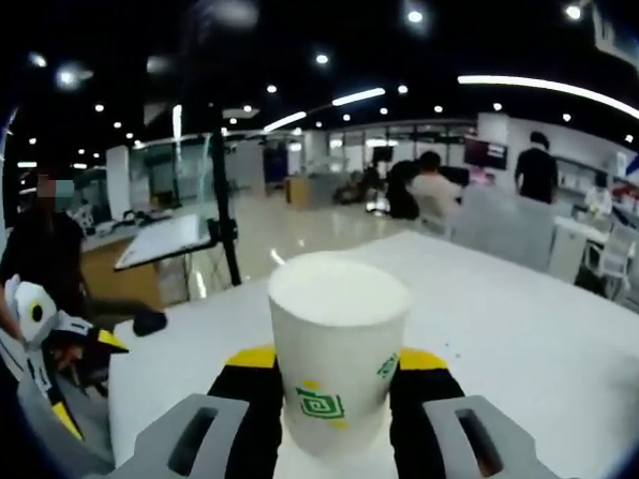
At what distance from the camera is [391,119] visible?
4830 mm

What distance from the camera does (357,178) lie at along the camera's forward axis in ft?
17.746

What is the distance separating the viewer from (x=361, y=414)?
0.235 feet

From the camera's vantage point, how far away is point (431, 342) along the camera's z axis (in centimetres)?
35.9

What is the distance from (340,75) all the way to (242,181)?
12.217 ft

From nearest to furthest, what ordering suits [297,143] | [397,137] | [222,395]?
[222,395] < [397,137] < [297,143]

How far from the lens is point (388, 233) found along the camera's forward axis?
3.971 m

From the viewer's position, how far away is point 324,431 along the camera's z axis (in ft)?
0.243

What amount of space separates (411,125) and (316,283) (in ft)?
19.103

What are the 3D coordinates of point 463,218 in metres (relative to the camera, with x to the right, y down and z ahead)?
(0.624, -0.100, 0.846)

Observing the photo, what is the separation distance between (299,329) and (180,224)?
75.2 cm

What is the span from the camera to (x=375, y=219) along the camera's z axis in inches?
189.11

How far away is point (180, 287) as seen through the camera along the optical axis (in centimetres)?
181.7

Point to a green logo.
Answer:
(322,405)

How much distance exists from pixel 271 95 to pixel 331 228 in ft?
10.589

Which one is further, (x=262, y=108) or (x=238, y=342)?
(x=262, y=108)

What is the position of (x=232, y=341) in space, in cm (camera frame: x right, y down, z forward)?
(-17.2, 19.5, 38.7)

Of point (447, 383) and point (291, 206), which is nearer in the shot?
point (447, 383)
